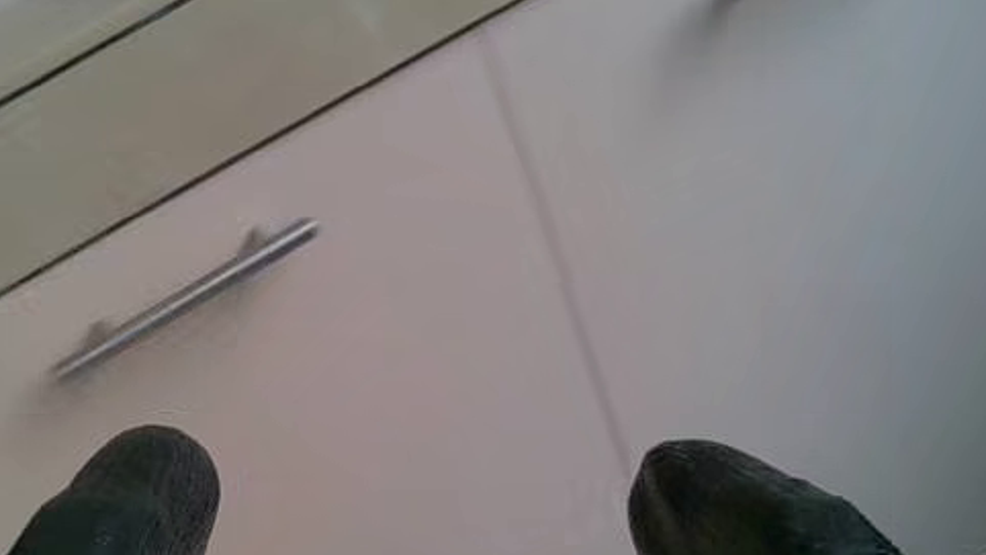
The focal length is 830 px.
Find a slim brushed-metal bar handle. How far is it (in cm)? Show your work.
Position in the image: (260, 252)
Endpoints: (51, 372), (311, 221)
Apparent size = sqrt((311 - 51)^2 + (372 - 221)^2) = 301 px
Actual size ≈ 15.3 cm
Distance from the camera = focal length * actual size / apparent size = 830 * 15.3 / 301 = 42.2 cm
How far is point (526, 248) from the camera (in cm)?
49.4
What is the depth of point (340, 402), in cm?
50.2
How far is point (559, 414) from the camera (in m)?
0.566
